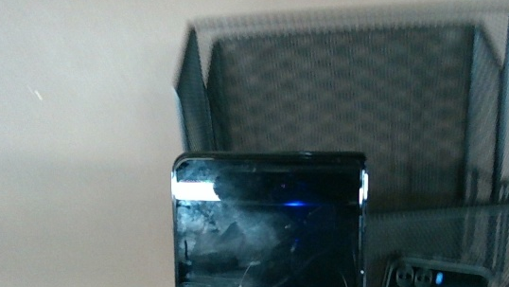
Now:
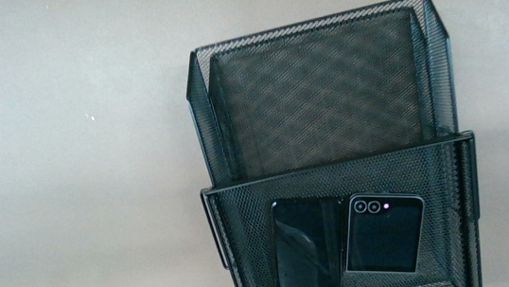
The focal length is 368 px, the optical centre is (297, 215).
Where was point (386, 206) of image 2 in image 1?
[438, 280]
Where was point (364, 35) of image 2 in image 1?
[415, 48]
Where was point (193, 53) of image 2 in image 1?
[191, 29]
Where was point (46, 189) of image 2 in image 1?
out of view
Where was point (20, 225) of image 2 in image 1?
out of view
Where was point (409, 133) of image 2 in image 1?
[448, 176]
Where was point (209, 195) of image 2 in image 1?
hidden
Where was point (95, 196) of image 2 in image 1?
[27, 199]
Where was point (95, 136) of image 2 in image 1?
[38, 120]
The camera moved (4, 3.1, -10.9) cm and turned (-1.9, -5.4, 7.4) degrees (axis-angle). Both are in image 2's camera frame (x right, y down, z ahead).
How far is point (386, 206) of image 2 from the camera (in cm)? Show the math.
In image 1: (438, 280)
Lens distortion: small
With the camera's turn undone = (438, 280) rotated by (1.9, 5.4, -7.4) degrees = (485, 248)
Disparity in x = 485 - 386 = 99 px
Pixels from centre = 485 - 297 = 188 px
Depth = (focal length * move right - pixels from centre * move ahead) / disparity = (368 * 4 - 188 * (-10.9)) / 99 = (1472 - (-2049.2)) / 99 = 3521.2 / 99 = 35.6 cm
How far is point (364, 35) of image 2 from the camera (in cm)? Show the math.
In image 1: (415, 48)
Lens distortion: small
With the camera's turn undone = (415, 48) rotated by (1.9, 5.4, -7.4) degrees = (432, 10)
Disparity in x = 432 - 364 = 68 px
Pixels from centre = 432 - 297 = 135 px
Depth = (focal length * move right - pixels from centre * move ahead) / disparity = (368 * 4 - 135 * (-10.9)) / 68 = (1472 - (-1471.5)) / 68 = 2943.5 / 68 = 43.3 cm
